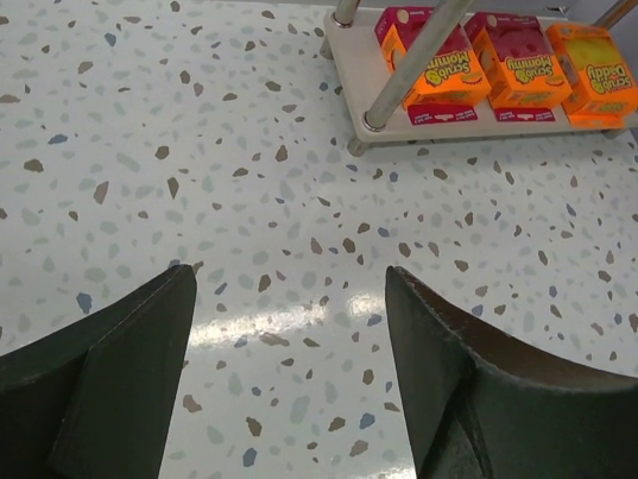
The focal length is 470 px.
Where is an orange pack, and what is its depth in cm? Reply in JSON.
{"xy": [524, 74], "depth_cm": 59.6}
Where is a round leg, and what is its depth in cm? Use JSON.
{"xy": [355, 146], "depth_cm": 58.9}
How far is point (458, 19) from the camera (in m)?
0.396
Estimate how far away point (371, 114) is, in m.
0.531
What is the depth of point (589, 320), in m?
0.592
